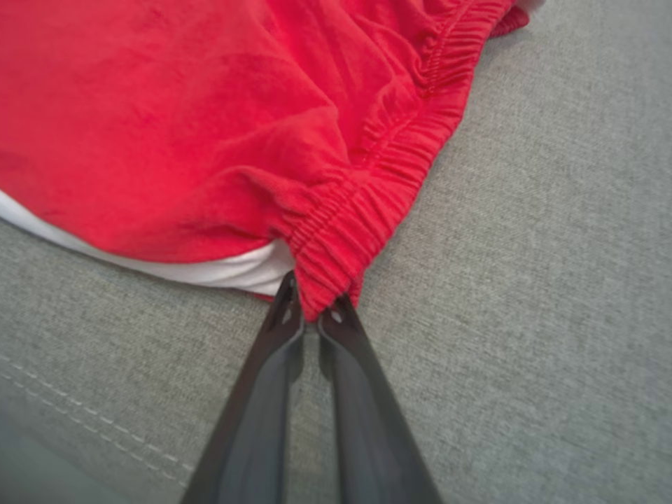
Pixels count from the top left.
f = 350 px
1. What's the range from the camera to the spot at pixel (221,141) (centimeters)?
Approximately 12 cm.
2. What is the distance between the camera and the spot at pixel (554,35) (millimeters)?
The camera is 179 mm from the spot at pixel (554,35).
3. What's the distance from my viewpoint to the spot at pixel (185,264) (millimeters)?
Its depth is about 105 mm.
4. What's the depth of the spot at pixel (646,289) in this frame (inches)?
It's about 5 in away.
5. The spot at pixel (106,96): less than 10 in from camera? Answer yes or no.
Yes
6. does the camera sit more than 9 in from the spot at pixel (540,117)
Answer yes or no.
No
